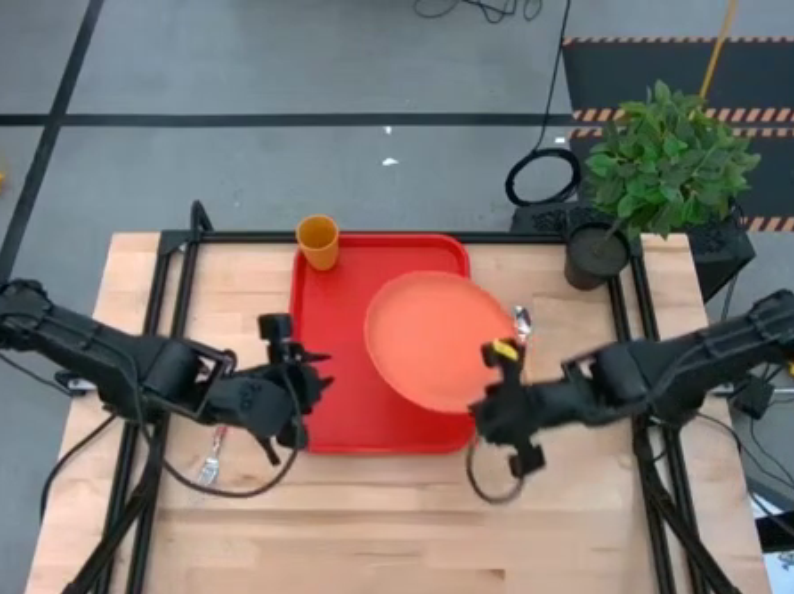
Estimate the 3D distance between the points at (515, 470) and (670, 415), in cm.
32.7
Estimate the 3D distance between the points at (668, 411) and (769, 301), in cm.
30.9
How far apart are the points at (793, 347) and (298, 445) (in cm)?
60.6
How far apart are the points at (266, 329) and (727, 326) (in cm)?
54.9
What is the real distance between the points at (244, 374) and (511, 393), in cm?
32.2
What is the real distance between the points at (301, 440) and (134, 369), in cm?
22.9
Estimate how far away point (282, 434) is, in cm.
75.7
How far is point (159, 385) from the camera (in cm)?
61.4
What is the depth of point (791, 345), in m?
0.648
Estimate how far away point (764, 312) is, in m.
0.630
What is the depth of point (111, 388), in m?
0.871
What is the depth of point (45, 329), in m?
0.633
